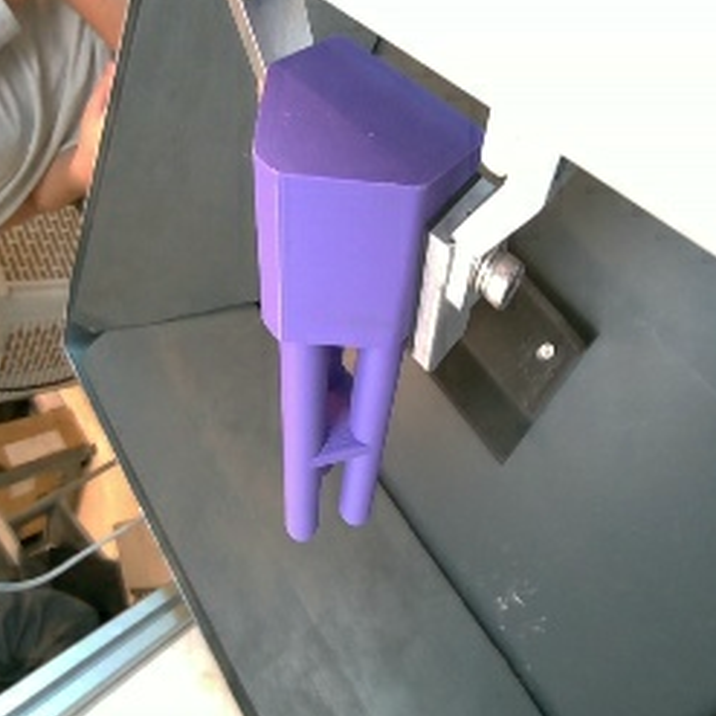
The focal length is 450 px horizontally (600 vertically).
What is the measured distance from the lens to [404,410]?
467 millimetres

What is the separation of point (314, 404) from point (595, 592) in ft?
1.15

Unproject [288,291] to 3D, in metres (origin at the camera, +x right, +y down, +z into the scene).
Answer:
(-0.018, -0.013, 0.116)

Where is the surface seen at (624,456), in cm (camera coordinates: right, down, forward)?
(21.3, 5.9, 36.5)

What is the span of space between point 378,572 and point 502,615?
0.12 metres

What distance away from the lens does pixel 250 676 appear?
1.401 ft

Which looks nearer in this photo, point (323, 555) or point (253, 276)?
point (323, 555)

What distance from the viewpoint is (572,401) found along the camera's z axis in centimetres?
38.2

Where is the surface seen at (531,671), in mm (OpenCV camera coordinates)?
(163, 220, 425)

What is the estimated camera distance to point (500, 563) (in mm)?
430

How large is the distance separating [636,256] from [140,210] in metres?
0.48

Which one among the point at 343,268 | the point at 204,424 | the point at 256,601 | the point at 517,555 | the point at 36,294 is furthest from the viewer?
the point at 36,294

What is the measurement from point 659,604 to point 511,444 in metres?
0.14

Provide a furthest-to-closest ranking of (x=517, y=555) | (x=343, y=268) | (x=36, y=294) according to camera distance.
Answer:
(x=36, y=294), (x=517, y=555), (x=343, y=268)

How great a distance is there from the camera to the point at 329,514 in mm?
473

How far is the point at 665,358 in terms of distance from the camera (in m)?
0.34

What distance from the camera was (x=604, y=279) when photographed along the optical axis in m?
0.36

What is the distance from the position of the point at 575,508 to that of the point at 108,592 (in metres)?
1.22

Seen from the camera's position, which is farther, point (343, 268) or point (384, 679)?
point (384, 679)

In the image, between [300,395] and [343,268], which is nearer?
[343,268]

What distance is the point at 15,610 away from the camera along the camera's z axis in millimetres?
1021

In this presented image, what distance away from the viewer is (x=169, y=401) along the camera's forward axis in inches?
20.41

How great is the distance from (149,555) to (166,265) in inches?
15.32
